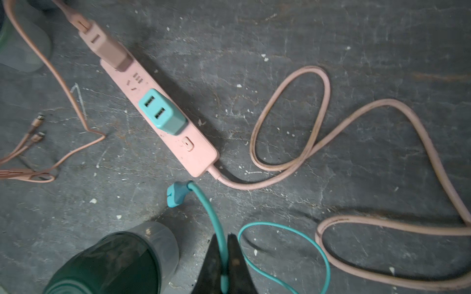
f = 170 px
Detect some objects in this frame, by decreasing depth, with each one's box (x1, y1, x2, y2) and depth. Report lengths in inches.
1. pink power strip: [101, 59, 219, 177]; 8.3 in
2. translucent plastic cup: [127, 221, 179, 292]; 8.0 in
3. teal USB charger: [138, 89, 187, 135]; 6.9 in
4. dark green bottle: [43, 222, 179, 294]; 6.5 in

